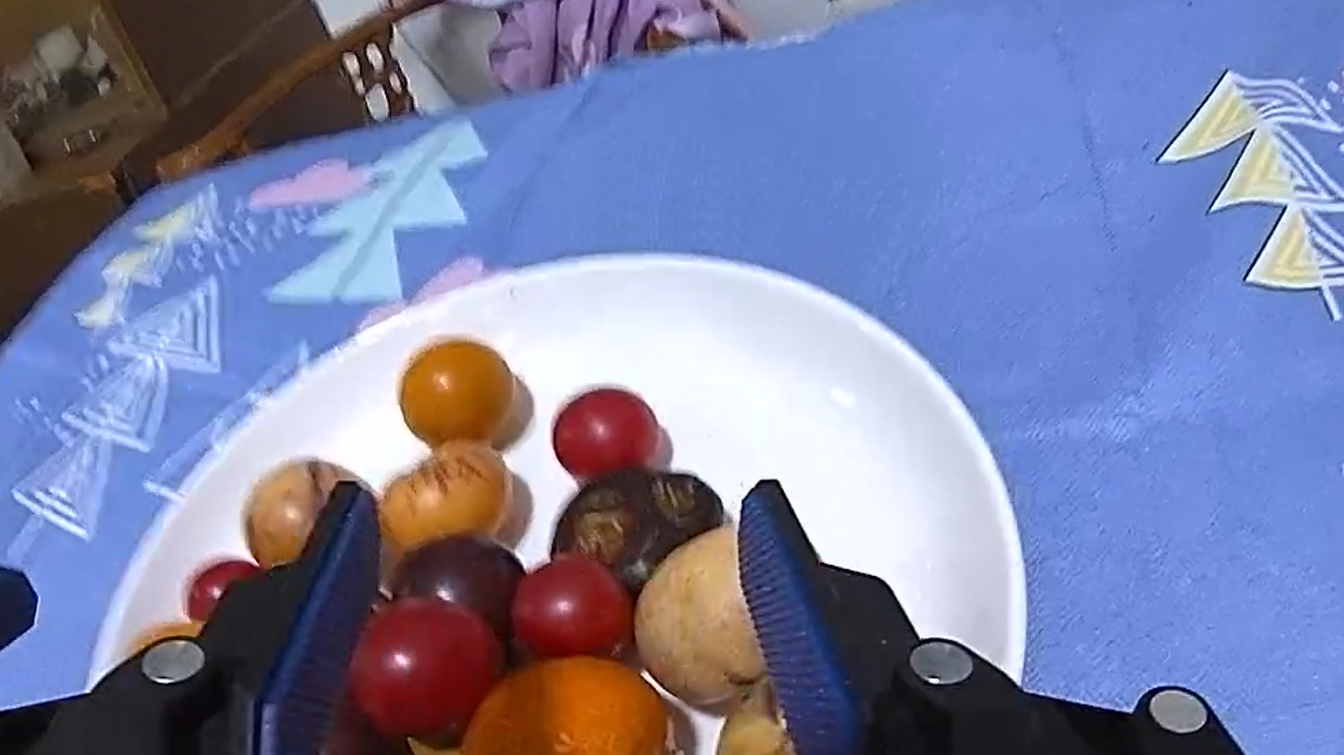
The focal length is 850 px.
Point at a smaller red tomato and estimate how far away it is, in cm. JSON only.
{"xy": [568, 610], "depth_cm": 17.7}
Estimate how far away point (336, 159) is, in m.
0.517
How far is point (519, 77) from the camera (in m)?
1.037
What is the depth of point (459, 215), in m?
0.405
